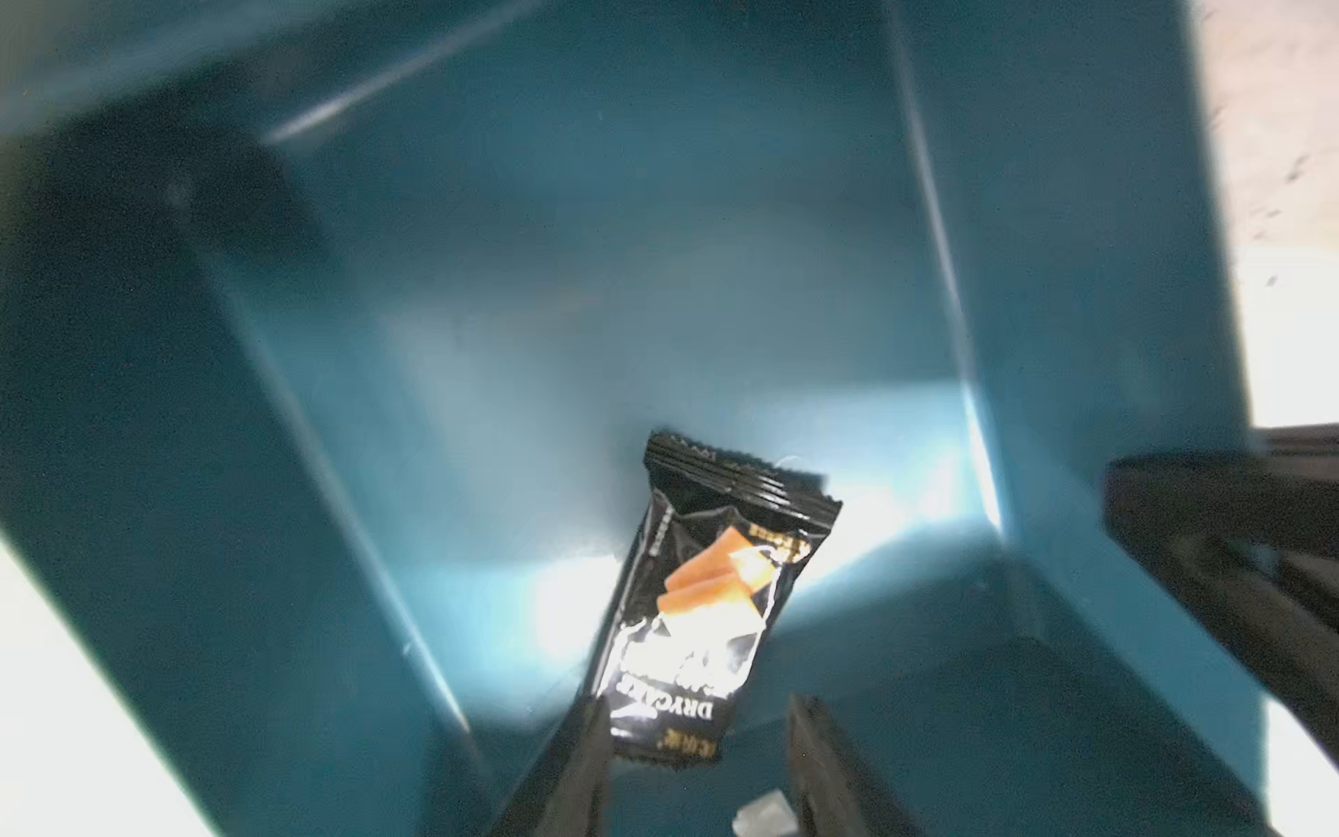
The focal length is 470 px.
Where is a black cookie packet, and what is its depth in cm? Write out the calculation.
Location: (736, 524)
Edges: (658, 762), (749, 458)
Size in pixels = √((749 - 658)² + (762 - 458)²) = 317 px
Actual size ≈ 9.1 cm
Distance = focal length × actual size / size in pixels = 470 × 9.1 / 317 = 13.5 cm
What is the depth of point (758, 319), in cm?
12.5
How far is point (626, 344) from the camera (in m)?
0.127
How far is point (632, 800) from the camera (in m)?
0.142
